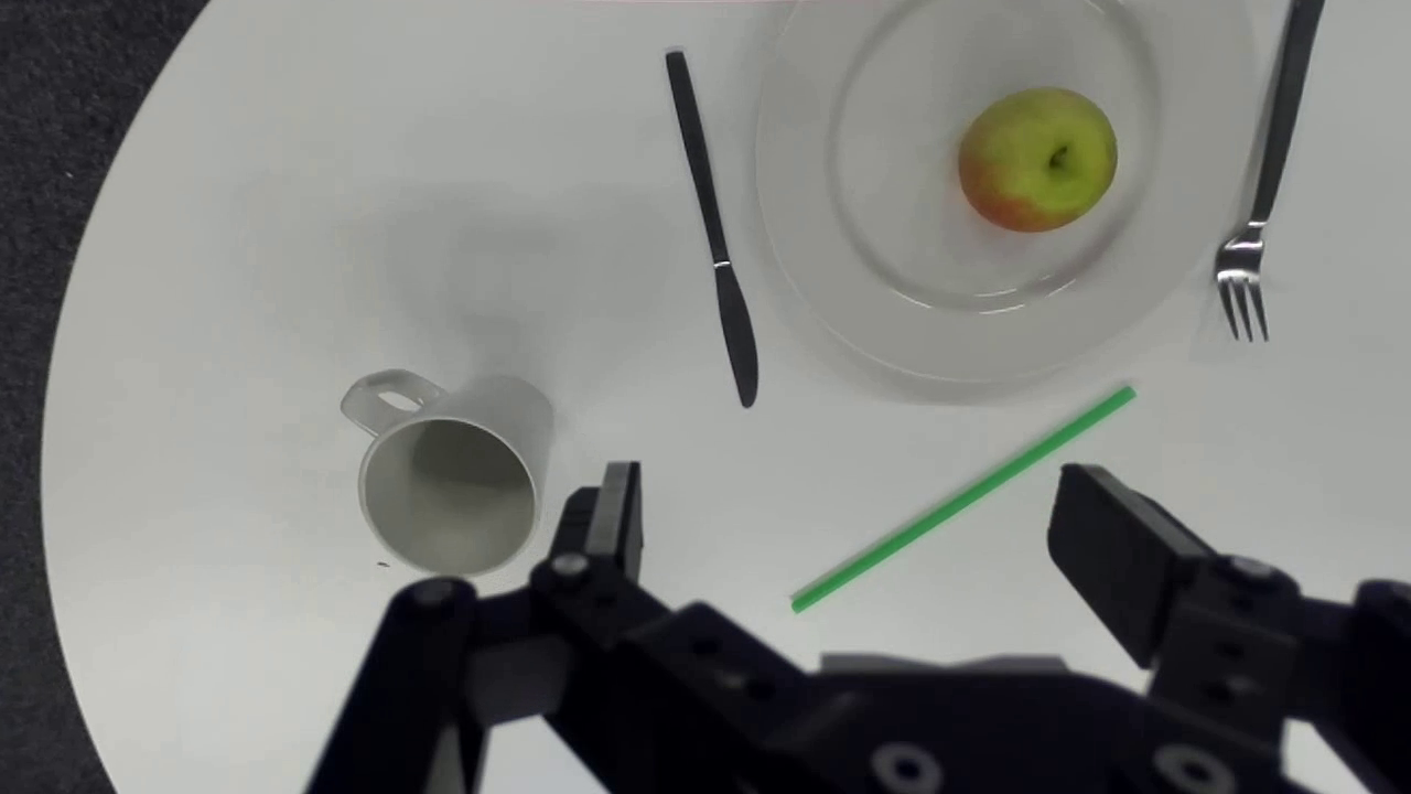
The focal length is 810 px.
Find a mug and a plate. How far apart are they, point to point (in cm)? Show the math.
Mug: at (462, 483), depth ≈ 45.8 cm
Plate: at (970, 347), depth ≈ 44.9 cm
Difference in the image plane ≈ 29.5 cm
Depth difference = 45.8 − 44.9 = 0.9 cm
Straight-line distance = √(difference in the image plane² + depth difference²) = √(29.5² + 0.9²) = 29.5 cm
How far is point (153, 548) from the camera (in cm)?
50.4
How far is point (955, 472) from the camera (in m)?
0.489
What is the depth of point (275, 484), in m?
0.490
